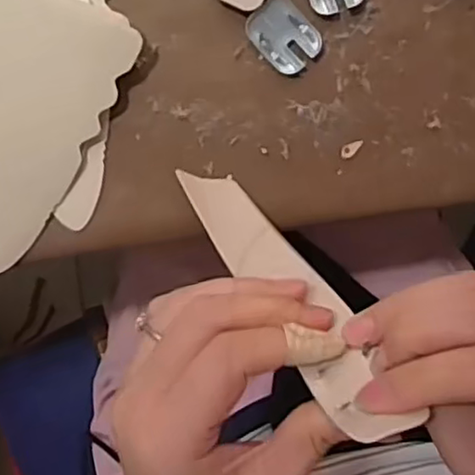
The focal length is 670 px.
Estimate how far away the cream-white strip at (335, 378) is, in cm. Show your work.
Opposite edges: (190, 172), (390, 437)
Real size ≈ 14.7 cm
Size in pixels = sqrt((390 - 190)^2 + (437 - 172)^2) = 332 px
Depth = focal length * real size / size in pixels = 670 * 14.7 / 332 = 29.7 cm
